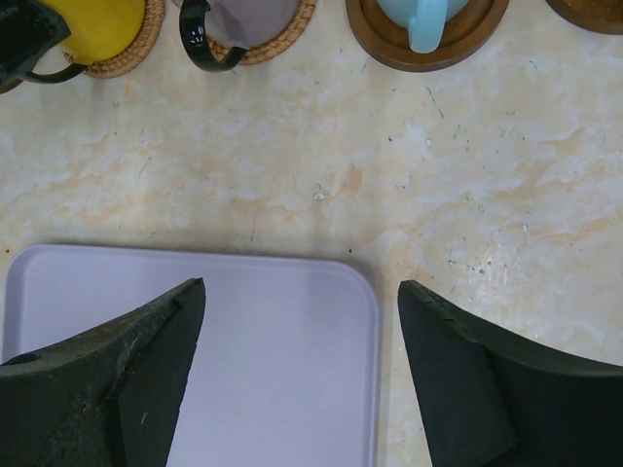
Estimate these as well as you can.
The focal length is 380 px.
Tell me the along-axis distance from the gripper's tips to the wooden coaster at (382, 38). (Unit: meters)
0.190 meters

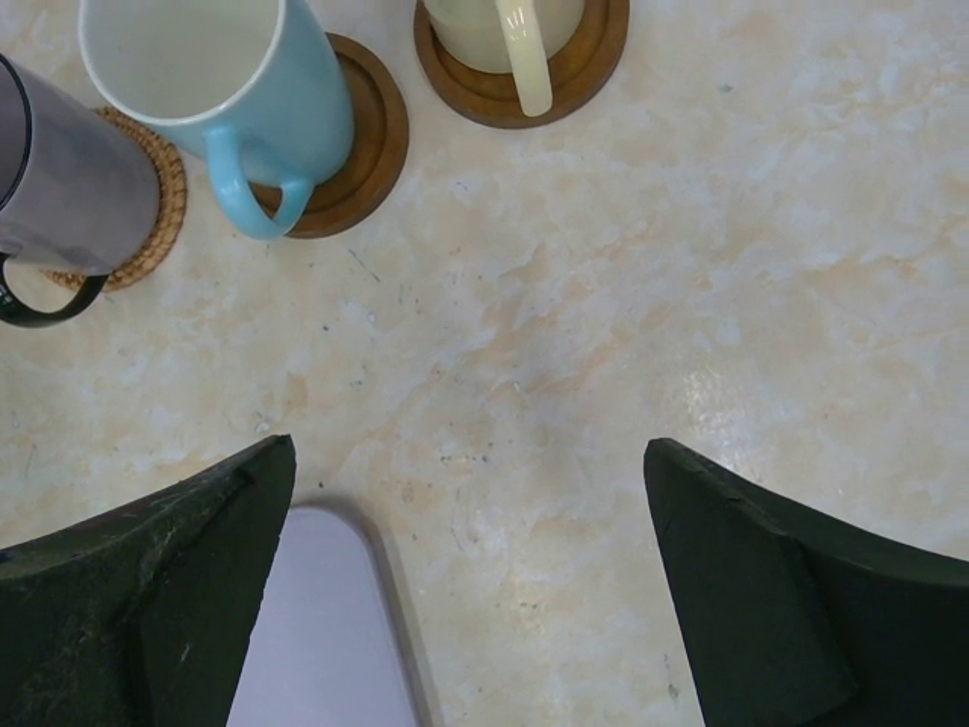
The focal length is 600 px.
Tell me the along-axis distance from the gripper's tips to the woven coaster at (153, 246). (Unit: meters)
0.182 meters

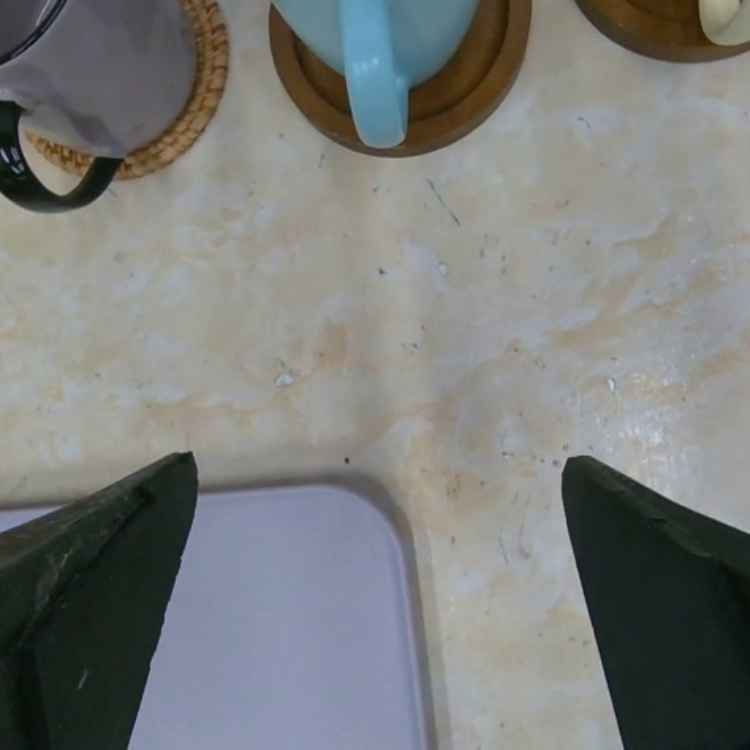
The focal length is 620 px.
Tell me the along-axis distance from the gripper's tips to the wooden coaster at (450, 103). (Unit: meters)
0.169 meters

